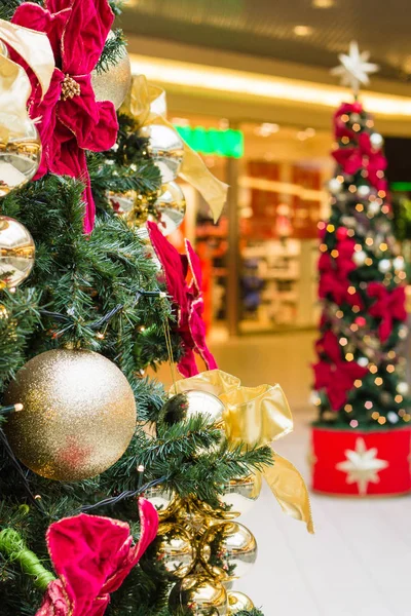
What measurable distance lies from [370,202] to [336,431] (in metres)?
1.26

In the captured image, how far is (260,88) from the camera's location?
900 cm

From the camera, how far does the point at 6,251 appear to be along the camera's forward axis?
29.9 inches

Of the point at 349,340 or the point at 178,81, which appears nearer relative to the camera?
the point at 349,340

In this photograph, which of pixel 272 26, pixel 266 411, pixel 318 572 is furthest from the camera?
pixel 272 26

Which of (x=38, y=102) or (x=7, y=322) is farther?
(x=38, y=102)

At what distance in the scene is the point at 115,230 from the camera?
3.50ft

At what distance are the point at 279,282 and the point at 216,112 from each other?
2.74 meters

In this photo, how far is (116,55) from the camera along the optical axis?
3.75 ft

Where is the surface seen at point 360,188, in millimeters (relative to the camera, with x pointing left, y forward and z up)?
(-846, 4434, 655)

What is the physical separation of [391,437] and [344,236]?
3.66 feet

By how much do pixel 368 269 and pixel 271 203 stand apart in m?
6.36

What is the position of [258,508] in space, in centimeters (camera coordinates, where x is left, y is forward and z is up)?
(-28, 429, -106)

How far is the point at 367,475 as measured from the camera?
4336mm

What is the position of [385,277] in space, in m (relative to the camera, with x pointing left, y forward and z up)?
(-0.98, 4.39, 0.16)

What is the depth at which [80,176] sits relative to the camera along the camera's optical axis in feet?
3.14

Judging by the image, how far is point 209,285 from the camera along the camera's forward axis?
32.9ft

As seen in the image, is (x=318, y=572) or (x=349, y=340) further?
(x=349, y=340)

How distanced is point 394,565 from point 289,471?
2.53m

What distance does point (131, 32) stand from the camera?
7.82 meters

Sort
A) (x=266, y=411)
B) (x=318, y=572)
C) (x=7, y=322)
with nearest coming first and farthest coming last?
(x=7, y=322) → (x=266, y=411) → (x=318, y=572)

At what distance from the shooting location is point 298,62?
29.5 ft

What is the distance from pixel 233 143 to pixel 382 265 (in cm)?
577
